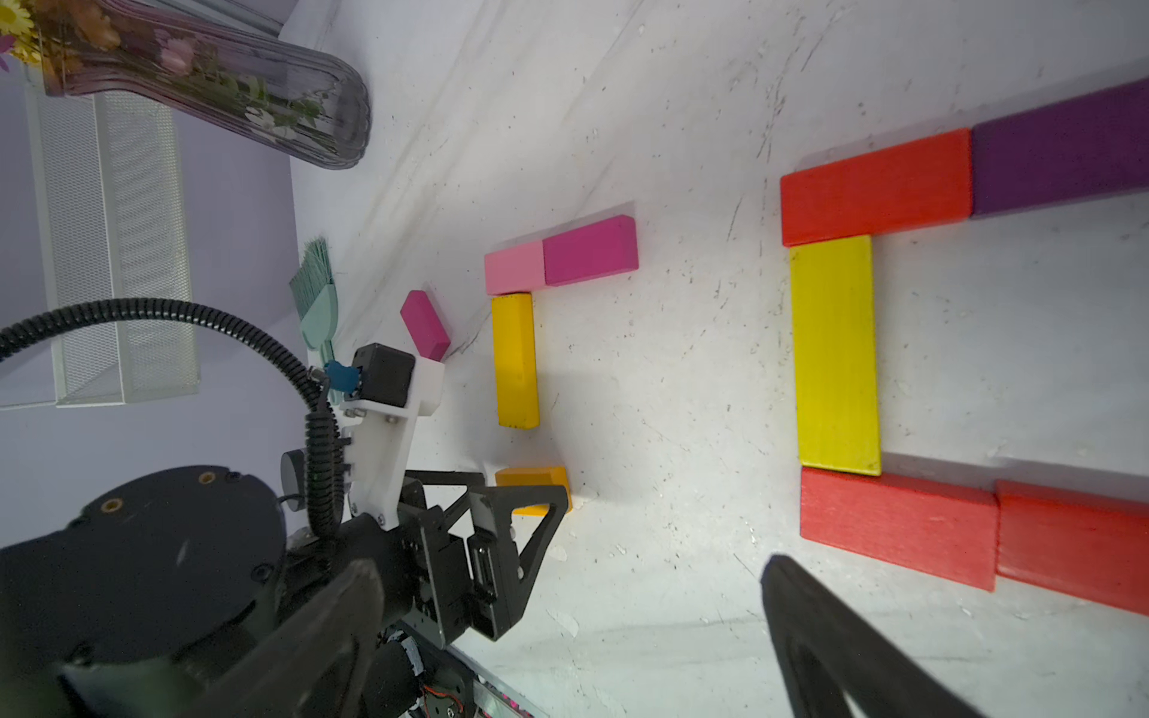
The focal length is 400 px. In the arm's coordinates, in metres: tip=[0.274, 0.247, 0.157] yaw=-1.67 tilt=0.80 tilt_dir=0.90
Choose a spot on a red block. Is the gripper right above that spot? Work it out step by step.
Red block: pixel (919, 525)
Going straight down, the gripper lands at: (755, 446)
Error right in the picture ≈ 0.064 m
Error up in the picture ≈ -0.014 m
Picture right, in the arm's axes = (cos(yaw), sin(yaw)) = (cos(-1.67), sin(-1.67)) = (-0.099, -0.995)
Picture up, in the arm's axes = (-sin(yaw), cos(yaw)) = (0.995, -0.099)
Move = error right × picture right + error up × picture up = 0.064 × (-0.099, -0.995) + (-0.014) × (0.995, -0.099) = (-0.020, -0.062) m
Goal = tip + move = (0.274, 0.247) + (-0.020, -0.062) = (0.254, 0.185) m
Length of the move = √((-0.020)² + (-0.062)²) = 0.065 m
Lined up (within 0.02 m)? 0.065 ≥ 0.02, so no
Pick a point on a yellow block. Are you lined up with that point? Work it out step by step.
Yellow block: pixel (832, 267)
Going straight down, the gripper lands at: (755, 446)
Error right in the picture ≈ 0.031 m
Error up in the picture ≈ 0.078 m
Picture right, in the arm's axes = (cos(yaw), sin(yaw)) = (cos(-1.67), sin(-1.67)) = (-0.099, -0.995)
Picture up, in the arm's axes = (-sin(yaw), cos(yaw)) = (0.995, -0.099)
Move = error right × picture right + error up × picture up = 0.031 × (-0.099, -0.995) + 0.078 × (0.995, -0.099) = (0.075, -0.039) m
Goal = tip + move = (0.274, 0.247) + (0.075, -0.039) = (0.349, 0.208) m
Length of the move = √(0.075² + (-0.039)²) = 0.085 m
Lined up (within 0.02 m)? 0.085 ≥ 0.02, so no
